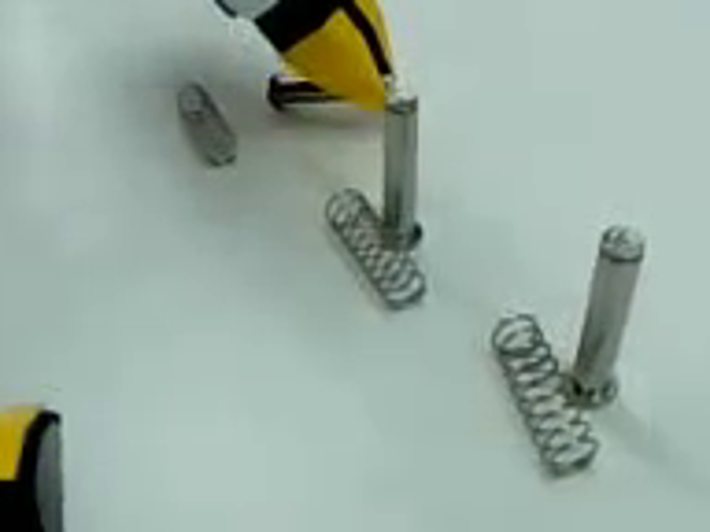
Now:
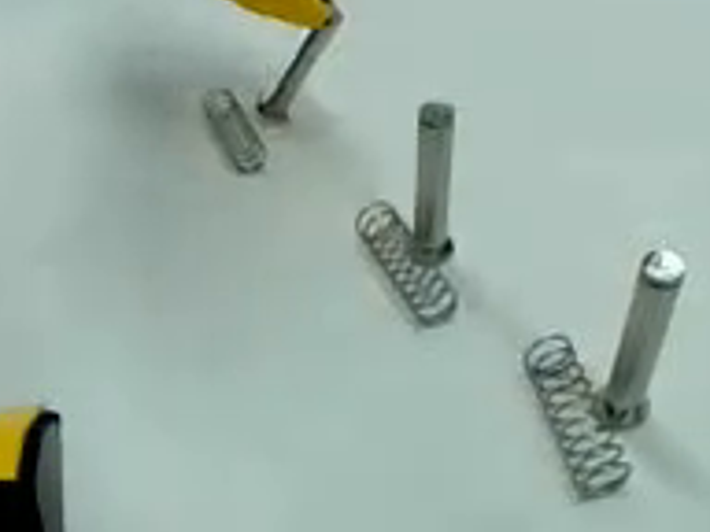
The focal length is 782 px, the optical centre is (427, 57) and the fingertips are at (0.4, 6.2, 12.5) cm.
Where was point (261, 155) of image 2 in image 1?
[233, 148]
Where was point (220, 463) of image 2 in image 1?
[196, 447]
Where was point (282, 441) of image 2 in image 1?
[256, 424]
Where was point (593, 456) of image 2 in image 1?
[561, 433]
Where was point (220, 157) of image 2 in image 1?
[194, 151]
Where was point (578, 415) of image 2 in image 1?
[546, 393]
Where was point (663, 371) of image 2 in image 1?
[627, 346]
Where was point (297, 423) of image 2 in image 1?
[270, 406]
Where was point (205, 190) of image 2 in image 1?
[180, 183]
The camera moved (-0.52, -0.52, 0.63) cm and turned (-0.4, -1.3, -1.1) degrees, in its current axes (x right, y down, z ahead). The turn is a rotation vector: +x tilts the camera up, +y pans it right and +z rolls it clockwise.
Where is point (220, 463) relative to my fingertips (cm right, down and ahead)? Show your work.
In image 1: (196, 447)
Lens distortion: too large to triangulate
Estimated depth ≈ 18.3 cm
Right of the camera ≈ -5.5 cm
Down from the camera ≈ 10.8 cm
From the fingertips = (right, down, depth) - fingertips = (-5.5, 10.8, 18.3) - (0.4, 6.2, 12.5) = (-5.9, 4.6, 5.8) cm
Is that point where the fingertips would close? no
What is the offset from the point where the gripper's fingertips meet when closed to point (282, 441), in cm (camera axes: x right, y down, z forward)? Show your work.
In image 1: (256, 424)
Lens distortion: too large to triangulate
Estimated depth ≈ 19.1 cm
Right of the camera ≈ -3.9 cm
Down from the camera ≈ 10.4 cm
From the fingertips = (right, down, depth) - fingertips = (-3.9, 10.4, 19.1) - (0.4, 6.2, 12.5) = (-4.3, 4.2, 6.6) cm
Is that point where the fingertips would close? no
